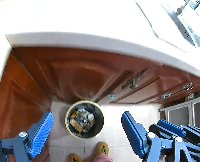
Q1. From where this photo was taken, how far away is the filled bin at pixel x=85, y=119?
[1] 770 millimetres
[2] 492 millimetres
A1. 1

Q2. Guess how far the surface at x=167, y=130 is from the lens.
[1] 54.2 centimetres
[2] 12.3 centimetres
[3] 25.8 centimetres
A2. 2

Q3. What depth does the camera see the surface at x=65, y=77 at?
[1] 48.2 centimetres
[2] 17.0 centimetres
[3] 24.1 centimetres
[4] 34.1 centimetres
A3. 4

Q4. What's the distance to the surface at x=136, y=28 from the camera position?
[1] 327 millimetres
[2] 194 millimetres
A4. 2

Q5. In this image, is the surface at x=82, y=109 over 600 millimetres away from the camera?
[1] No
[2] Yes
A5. 2

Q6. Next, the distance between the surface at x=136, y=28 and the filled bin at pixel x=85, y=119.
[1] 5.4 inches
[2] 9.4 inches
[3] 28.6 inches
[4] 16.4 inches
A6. 3

